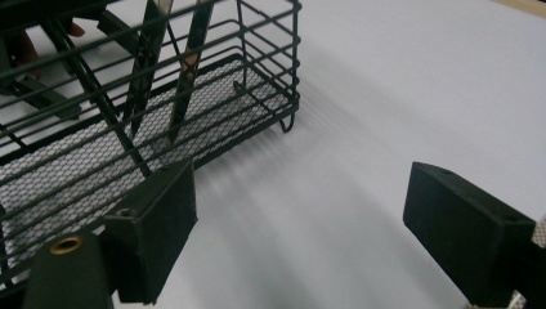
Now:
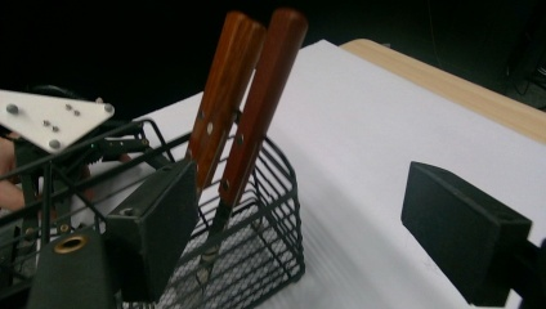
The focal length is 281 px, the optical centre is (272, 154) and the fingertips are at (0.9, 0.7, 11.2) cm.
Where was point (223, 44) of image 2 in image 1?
out of view
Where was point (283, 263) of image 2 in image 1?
[269, 106]
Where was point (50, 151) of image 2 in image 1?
out of view
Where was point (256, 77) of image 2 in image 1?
out of view
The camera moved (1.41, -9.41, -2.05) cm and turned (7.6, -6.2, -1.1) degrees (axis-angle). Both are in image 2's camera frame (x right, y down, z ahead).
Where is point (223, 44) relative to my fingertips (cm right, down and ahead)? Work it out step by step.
In image 1: out of view, so can't triangulate
Depth: about 15.5 cm
Right of the camera = (x - centre x) * depth / focal length = (223 - 272) * 15.5 / 281 = -2.7 cm
Down from the camera = (y - centre y) * depth / focal length = (44 - 154) * 15.5 / 281 = -6.1 cm
From the fingertips = (right, down, depth) - fingertips = (-2.7, -6.1, 15.5) - (0.9, 0.7, 11.2) = (-3.6, -6.8, 4.3) cm
Would closing now pinch that exact spot? no
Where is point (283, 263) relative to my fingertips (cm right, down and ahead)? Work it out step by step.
In image 1: (269, 106)
Lens distortion: small
Corrected for the turn = (269, 106) rotated by (-7.6, 6.2, 1.1) degrees = (300, 144)
Shift in y = 144 - 263 = -119 px
Pixels from centre = 144 - 154 = -10 px
Depth = (focal length * move down - pixels from centre * move ahead) / shift = (281 * (-9.41) - (-10) * (-2.05)) / (-119) = (-2644.21 - 20.5) / (-119) = -2664.71 / (-119) = 22.4 cm
Right of the camera = (x - centre x) * depth / focal length = (283 - 272) * 22.4 / 281 = 0.9 cm
Down from the camera = (y - centre y) * depth / focal length = (263 - 154) * 22.4 / 281 = 8.7 cm
From the fingertips = (right, down, depth) - fingertips = (0.9, 8.7, 22.4) - (0.9, 0.7, 11.2) = (0.0, 8.0, 11.2) cm
Would closing now pinch that exact spot? no
